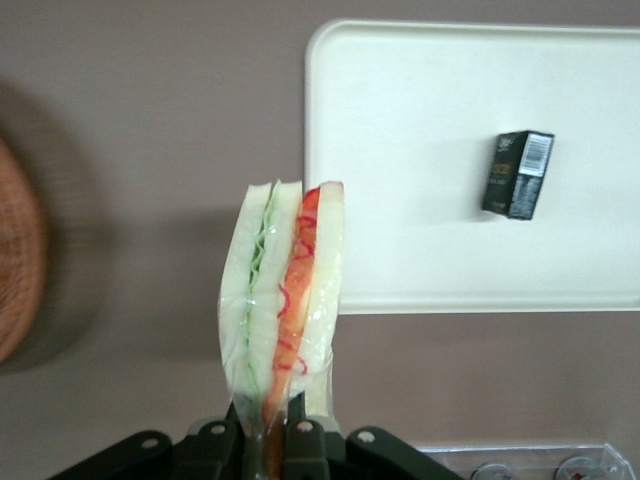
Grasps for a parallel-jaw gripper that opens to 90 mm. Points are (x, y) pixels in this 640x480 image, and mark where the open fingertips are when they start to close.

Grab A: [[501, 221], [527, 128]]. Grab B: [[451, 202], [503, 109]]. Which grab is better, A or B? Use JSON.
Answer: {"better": "A", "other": "slips"}

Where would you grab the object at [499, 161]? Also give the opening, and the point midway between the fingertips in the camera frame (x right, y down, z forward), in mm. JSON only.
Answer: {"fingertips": [[485, 219], [536, 128]], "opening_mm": 89, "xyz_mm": [167, -62, 343]}

